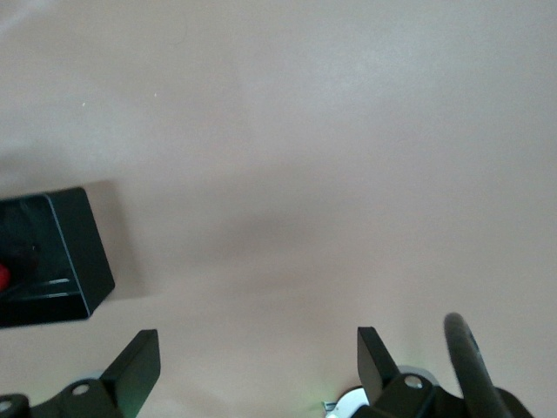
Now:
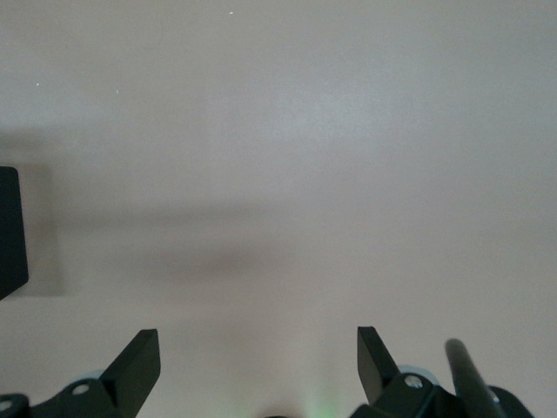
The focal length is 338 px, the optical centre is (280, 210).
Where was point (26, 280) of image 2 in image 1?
[113, 286]
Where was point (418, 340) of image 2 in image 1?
[507, 297]
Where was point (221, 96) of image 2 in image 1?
[257, 77]
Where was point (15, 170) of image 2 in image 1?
[82, 190]
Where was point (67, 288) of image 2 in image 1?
[149, 289]
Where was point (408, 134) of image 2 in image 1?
[470, 75]
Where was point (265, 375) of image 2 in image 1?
[346, 348]
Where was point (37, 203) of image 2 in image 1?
[108, 216]
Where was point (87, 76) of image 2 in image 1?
[125, 85]
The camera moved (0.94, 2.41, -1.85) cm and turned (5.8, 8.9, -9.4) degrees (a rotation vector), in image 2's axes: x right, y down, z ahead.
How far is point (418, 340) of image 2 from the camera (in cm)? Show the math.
Same point in image 1: (507, 297)
Lens distortion: small
Without the rotation = (507, 297) rotated by (-5.8, -8.9, 9.4) degrees = (426, 356)
Disparity in y = 356 - 340 = 16 px
Pixels from centre = 356 - 210 = 146 px
Depth = (focal length * move down - pixels from centre * move ahead) / disparity = (338 * 2.41 - 146 * (-1.85)) / 16 = (814.58 - (-270.1)) / 16 = 1084.68 / 16 = 67.8 cm
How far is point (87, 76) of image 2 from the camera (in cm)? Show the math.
Same point in image 1: (125, 85)
Lens distortion: small
Without the rotation = (125, 85) rotated by (-5.8, -8.9, 9.4) degrees = (85, 85)
Disparity in y = 85 - 76 = 9 px, too small to triangulate
Depth by eye: about 58.1 cm
